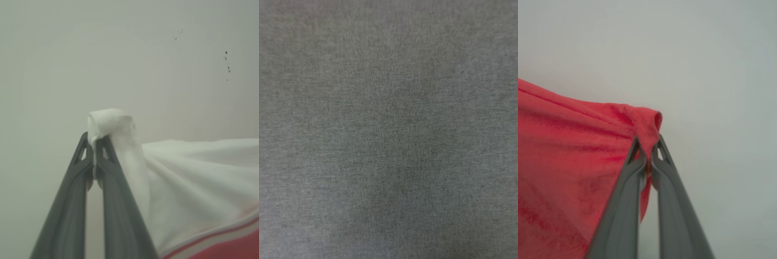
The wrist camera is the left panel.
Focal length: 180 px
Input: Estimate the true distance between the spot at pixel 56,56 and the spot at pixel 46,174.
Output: about 224mm
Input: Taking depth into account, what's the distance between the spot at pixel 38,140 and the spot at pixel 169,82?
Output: about 270mm
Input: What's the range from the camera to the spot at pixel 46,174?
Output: about 310mm
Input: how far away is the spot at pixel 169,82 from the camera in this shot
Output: about 349mm
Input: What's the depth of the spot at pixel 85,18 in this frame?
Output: about 332mm
